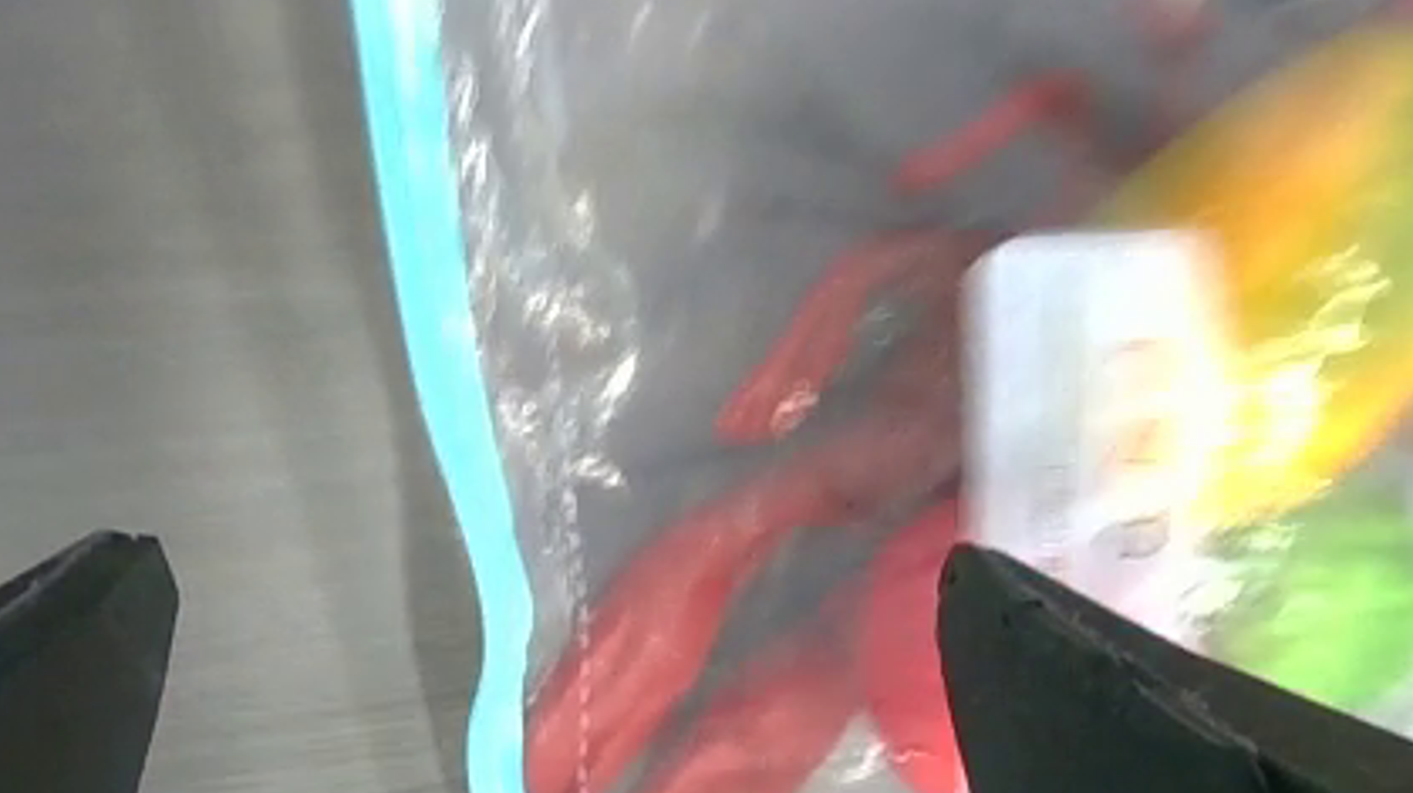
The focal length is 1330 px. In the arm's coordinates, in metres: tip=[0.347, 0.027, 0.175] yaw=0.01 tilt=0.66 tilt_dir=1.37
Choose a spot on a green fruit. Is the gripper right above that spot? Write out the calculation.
Green fruit: at (1343, 585)
Going straight down, the gripper lands at: (448, 326)
Gap right in the picture ≈ 0.177 m
Gap up in the picture ≈ -0.047 m
Picture right, in the arm's axes = (cos(yaw), sin(yaw)) = (cos(0.01), sin(0.01)) = (1.000, 0.010)
Picture up, in the arm's axes = (-sin(yaw), cos(yaw)) = (-0.010, 1.000)
Move = gap right × picture right + gap up × picture up = 0.177 × (1.000, 0.010) + (-0.047) × (-0.010, 1.000) = (0.177, -0.045) m
New position = tip + move = (0.347, 0.027) + (0.177, -0.045) = (0.524, -0.018) m
Length of the move = √(0.177² + (-0.045)²) = 0.183 m
Lined up (within 0.02 m)? 0.183 ≥ 0.02, so no
